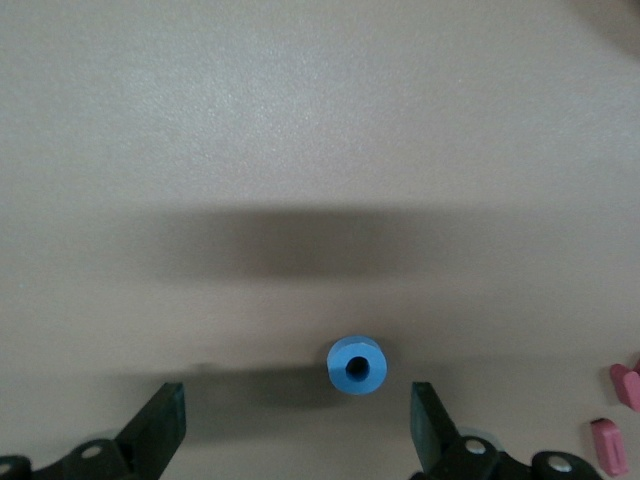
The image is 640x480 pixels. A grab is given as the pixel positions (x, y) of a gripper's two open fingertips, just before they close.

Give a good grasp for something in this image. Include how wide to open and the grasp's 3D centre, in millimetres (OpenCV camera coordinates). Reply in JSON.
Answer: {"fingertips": [[306, 382], [406, 346]], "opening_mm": 47, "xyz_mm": [15, 53, 172]}

